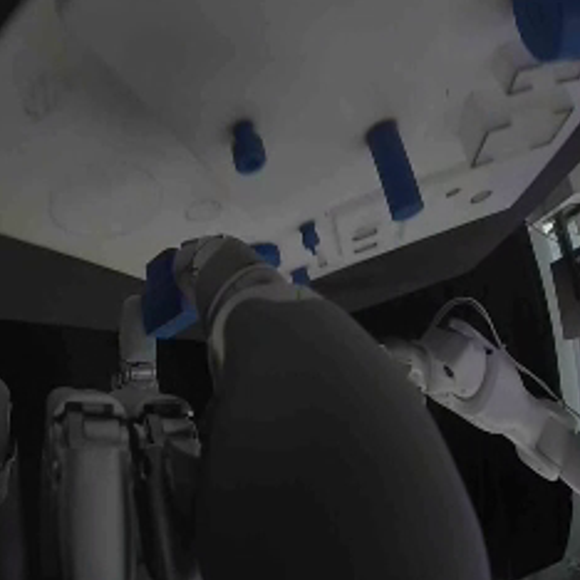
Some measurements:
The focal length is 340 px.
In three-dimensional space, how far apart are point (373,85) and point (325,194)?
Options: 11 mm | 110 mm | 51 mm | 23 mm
110 mm
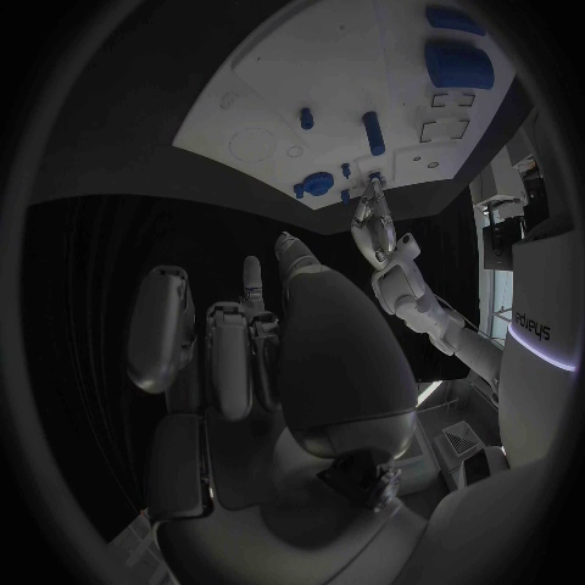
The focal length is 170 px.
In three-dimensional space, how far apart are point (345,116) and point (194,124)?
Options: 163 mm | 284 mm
163 mm
